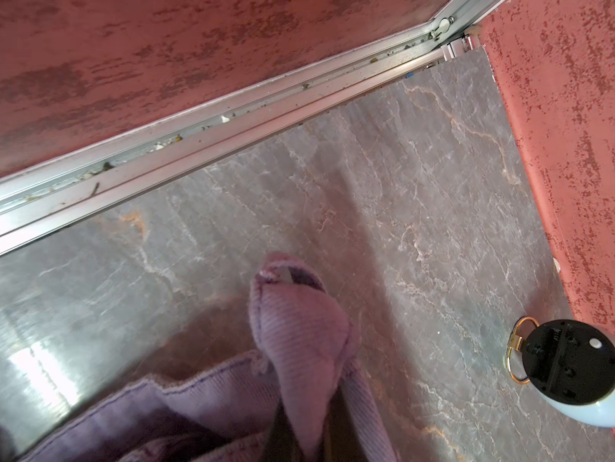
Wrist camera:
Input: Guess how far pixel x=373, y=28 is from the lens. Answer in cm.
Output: 27.4
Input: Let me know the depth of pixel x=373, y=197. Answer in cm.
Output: 24.6
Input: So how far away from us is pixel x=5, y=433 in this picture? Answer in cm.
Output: 15.1
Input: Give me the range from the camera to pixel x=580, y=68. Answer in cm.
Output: 27.1
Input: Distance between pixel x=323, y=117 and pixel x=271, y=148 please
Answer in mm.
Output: 57
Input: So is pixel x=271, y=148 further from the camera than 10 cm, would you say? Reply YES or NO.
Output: YES
